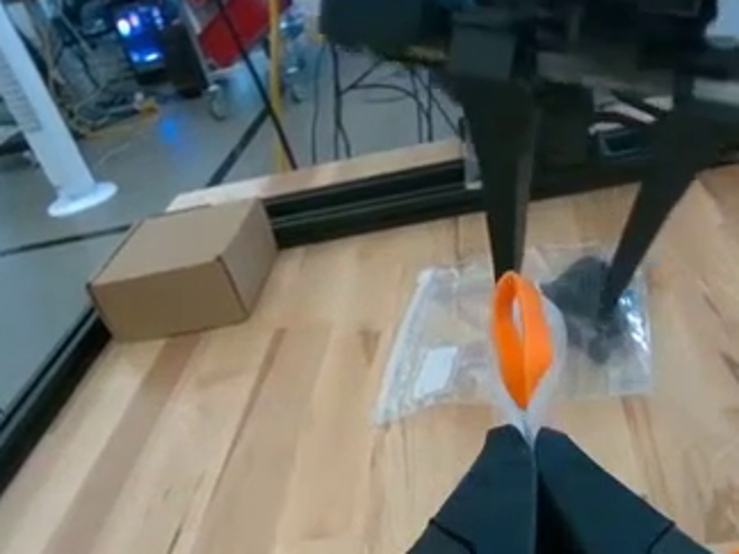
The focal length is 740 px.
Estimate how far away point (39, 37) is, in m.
3.502
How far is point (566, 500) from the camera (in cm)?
8.1
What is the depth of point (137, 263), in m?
0.532
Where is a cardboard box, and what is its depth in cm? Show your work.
Position in the image: (176, 286)
Edge pixels: (89, 289), (275, 254)
Apparent size = √((275 − 89)² + (289 − 254)²) = 189 px
Physical size ≈ 13.7 cm
Distance = focal length × physical size / apparent size = 740 × 13.7 / 189 = 53.6 cm
